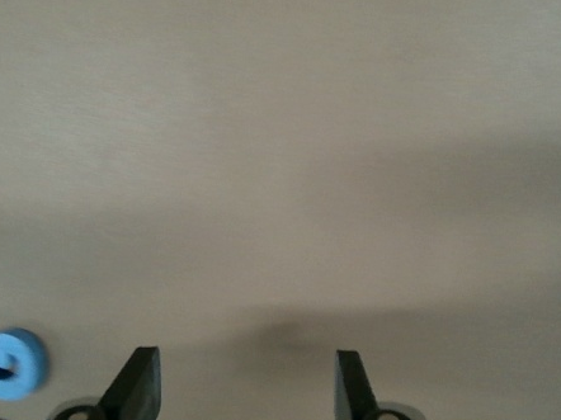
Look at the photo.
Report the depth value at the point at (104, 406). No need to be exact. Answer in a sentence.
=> Along the camera's viewing axis, the point at (104, 406) is 13 cm out.
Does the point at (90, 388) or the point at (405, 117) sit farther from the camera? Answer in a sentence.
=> Seen from the camera, of the point at (90, 388) and the point at (405, 117) the further one is the point at (90, 388).
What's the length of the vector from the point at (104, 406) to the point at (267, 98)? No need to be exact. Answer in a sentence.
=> In the real scene, the point at (104, 406) and the point at (267, 98) are separated by 12 cm, point to point.
